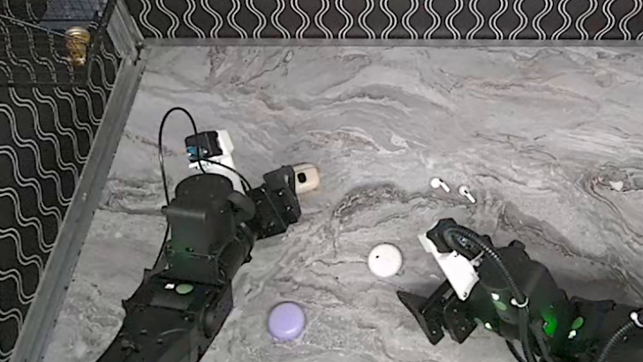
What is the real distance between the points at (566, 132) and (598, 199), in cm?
13.4
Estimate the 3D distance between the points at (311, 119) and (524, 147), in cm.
35.9
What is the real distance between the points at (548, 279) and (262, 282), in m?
0.446
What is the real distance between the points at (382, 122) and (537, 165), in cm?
26.7
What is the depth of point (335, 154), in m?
1.071
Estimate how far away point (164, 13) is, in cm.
122.7
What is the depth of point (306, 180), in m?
1.017
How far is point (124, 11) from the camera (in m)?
1.188
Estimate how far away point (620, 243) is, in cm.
97.7
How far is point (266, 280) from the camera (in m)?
0.937
